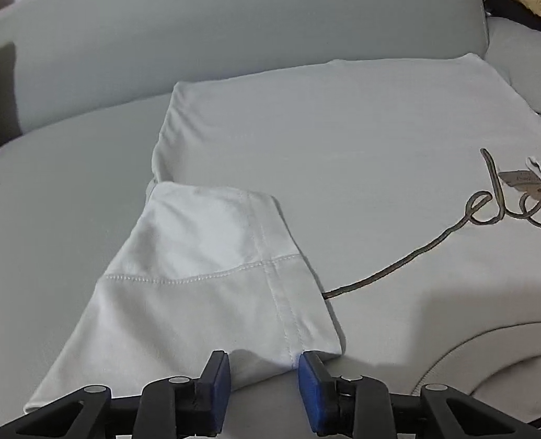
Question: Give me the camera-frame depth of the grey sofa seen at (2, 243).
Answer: ~29.5 cm

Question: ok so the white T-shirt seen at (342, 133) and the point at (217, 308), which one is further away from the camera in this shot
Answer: the white T-shirt seen at (342, 133)

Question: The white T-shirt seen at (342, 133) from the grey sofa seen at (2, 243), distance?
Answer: ~32.4 cm

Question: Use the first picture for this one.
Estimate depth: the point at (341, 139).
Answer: ~32.6 cm

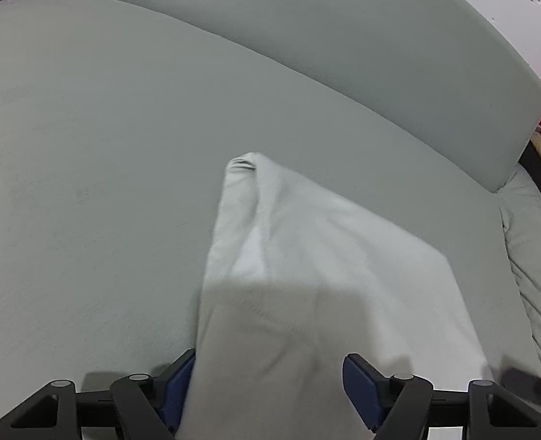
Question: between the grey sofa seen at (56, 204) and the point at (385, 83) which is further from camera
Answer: the point at (385, 83)

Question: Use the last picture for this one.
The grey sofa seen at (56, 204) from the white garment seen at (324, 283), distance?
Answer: ~15.8 cm

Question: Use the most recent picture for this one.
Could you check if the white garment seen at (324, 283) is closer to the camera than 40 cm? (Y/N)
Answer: Y

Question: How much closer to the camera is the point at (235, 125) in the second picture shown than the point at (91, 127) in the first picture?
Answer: 17.6 cm

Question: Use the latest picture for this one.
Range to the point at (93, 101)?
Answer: ~23.6 cm

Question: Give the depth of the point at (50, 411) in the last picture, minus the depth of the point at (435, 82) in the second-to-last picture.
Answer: -35.1 cm

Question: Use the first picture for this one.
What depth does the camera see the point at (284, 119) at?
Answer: ~37.3 cm

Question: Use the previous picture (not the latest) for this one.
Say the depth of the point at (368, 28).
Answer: ~49.9 cm

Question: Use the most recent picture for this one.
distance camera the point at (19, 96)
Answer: ~20.8 cm

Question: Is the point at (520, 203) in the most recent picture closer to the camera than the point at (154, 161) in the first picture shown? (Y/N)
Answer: N

